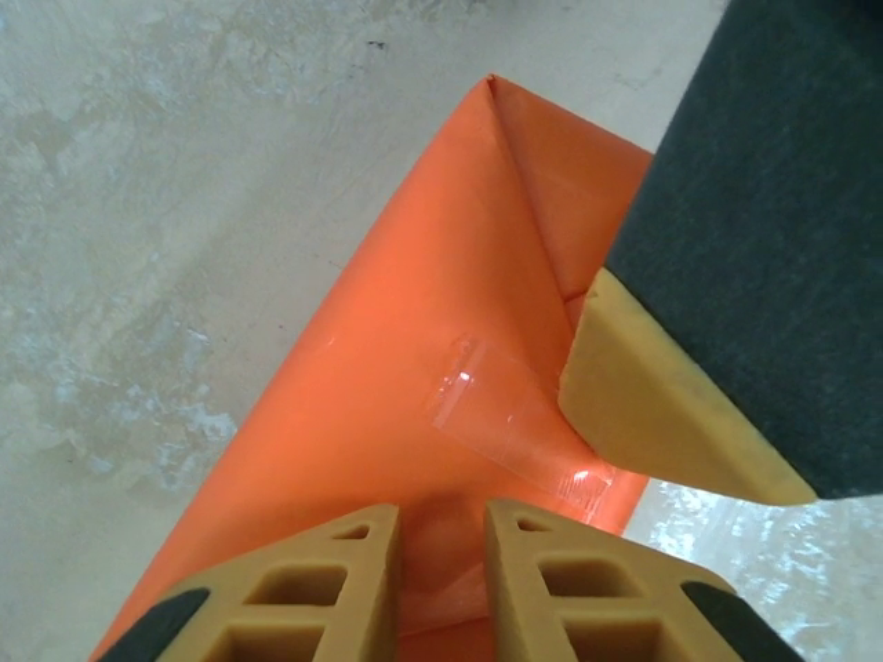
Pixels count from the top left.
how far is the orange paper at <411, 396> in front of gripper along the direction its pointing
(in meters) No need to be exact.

About 0.01 meters along the axis.

